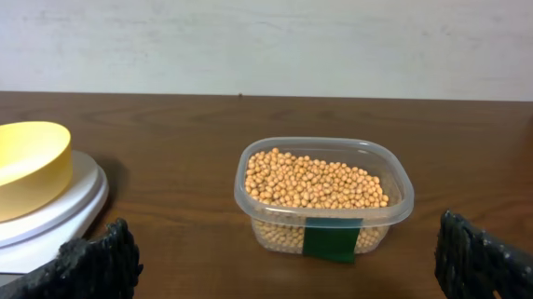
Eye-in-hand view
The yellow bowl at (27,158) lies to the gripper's left.
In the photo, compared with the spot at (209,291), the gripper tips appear higher.
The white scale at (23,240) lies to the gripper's left.
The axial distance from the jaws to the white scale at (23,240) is 132 mm.
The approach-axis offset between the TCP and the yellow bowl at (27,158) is 216 mm.
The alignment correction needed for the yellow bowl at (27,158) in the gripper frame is 276 mm left and 82 mm down.
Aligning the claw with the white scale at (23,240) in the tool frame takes 227 mm left and 120 mm down.
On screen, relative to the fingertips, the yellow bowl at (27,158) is higher.
